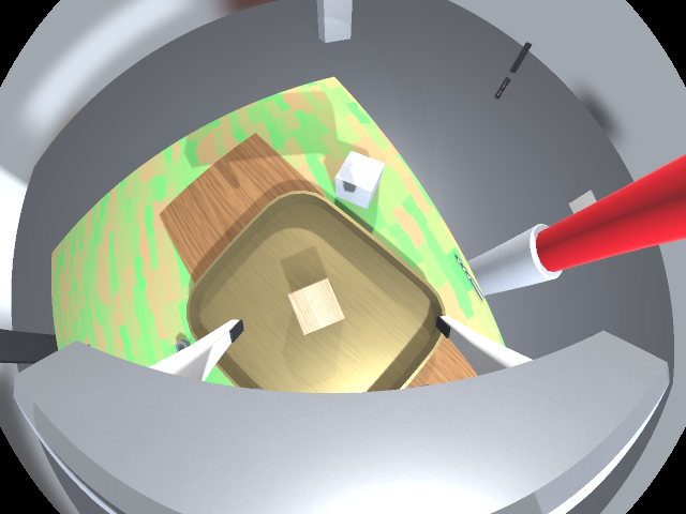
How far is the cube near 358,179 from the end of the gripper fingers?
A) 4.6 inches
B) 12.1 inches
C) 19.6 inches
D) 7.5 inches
D)
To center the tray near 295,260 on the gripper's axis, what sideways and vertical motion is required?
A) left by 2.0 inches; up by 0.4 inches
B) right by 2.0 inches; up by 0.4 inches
A)
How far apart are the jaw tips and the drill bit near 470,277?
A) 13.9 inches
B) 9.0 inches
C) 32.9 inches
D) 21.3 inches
B)
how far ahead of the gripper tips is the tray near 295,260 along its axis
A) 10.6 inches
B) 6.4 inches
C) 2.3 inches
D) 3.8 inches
B)
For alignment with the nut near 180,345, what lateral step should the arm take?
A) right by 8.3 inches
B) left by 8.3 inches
B)
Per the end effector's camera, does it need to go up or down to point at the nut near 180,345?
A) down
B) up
A)
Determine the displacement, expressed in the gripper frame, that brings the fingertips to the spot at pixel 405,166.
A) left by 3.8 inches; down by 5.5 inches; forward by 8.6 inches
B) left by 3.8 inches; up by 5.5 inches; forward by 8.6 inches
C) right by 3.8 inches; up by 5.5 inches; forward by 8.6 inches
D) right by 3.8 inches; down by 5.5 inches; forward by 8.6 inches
C)
